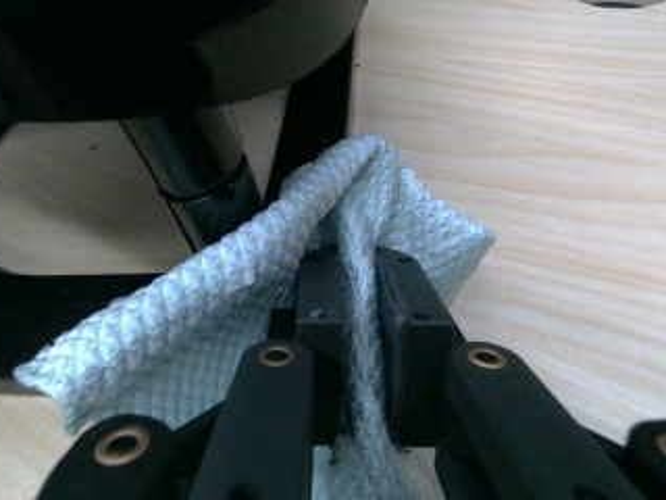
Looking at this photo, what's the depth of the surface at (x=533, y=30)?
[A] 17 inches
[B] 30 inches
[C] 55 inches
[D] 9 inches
[D] 9 inches
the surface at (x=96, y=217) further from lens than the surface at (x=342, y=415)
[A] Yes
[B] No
[A] Yes
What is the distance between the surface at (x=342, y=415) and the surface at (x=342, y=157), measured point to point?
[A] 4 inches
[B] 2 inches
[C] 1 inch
[B] 2 inches
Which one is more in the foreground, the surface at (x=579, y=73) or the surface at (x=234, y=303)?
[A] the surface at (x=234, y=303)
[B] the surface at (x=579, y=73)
[A] the surface at (x=234, y=303)
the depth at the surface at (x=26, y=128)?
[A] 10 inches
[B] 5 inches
[A] 10 inches
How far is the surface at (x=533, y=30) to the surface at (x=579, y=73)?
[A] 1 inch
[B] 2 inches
[B] 2 inches
